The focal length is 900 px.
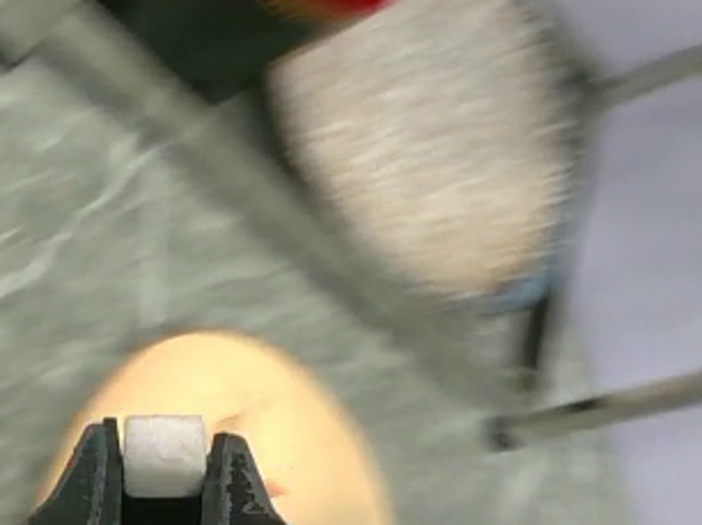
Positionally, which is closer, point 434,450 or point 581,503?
point 434,450

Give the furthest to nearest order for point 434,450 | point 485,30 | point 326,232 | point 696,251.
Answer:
point 696,251, point 485,30, point 434,450, point 326,232

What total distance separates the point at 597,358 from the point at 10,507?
1.796ft

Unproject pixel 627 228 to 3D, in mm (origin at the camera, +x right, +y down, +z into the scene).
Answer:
(213, -25, 744)

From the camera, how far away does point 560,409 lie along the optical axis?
55.8cm

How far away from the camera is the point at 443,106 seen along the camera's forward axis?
575 millimetres

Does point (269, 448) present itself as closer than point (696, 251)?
Yes

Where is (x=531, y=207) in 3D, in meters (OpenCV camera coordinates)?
(0.115, -0.034, 0.613)

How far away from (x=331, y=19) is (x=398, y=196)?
0.563ft

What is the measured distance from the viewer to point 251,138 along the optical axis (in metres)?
0.443

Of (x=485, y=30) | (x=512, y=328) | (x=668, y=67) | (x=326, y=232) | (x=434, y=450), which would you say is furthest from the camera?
(x=668, y=67)

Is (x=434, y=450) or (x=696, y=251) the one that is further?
(x=696, y=251)

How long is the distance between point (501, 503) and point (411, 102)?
0.829 feet

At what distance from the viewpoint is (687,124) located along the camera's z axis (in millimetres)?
716

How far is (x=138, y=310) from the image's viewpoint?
0.400 meters

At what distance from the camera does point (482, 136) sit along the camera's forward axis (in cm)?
59.8

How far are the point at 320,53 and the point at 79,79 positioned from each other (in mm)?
141

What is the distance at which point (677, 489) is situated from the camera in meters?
0.726

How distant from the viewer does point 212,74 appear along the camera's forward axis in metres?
0.399

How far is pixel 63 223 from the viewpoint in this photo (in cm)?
38.4

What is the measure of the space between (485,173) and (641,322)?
0.231 meters

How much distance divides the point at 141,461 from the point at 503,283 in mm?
468

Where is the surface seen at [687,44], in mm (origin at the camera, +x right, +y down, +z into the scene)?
(243, -158, 716)
